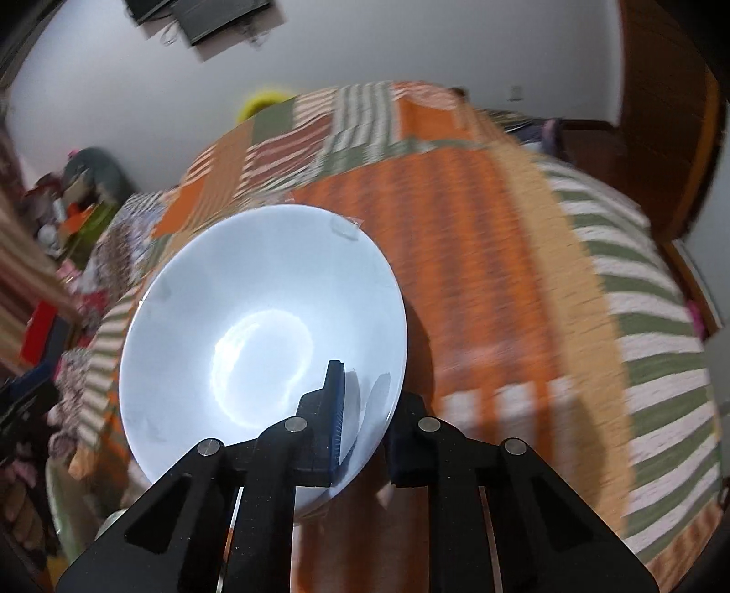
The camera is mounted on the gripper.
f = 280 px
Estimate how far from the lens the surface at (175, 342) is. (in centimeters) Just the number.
14.6
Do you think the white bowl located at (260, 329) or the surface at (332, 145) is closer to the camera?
white bowl located at (260, 329)
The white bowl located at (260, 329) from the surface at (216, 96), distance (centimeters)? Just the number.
139.7
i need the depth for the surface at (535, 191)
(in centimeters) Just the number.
16.3
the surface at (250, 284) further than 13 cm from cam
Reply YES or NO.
YES
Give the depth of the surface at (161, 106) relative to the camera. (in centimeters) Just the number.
88.2
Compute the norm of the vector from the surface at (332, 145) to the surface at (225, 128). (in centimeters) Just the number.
116.1
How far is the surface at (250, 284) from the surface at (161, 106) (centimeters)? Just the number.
150.3
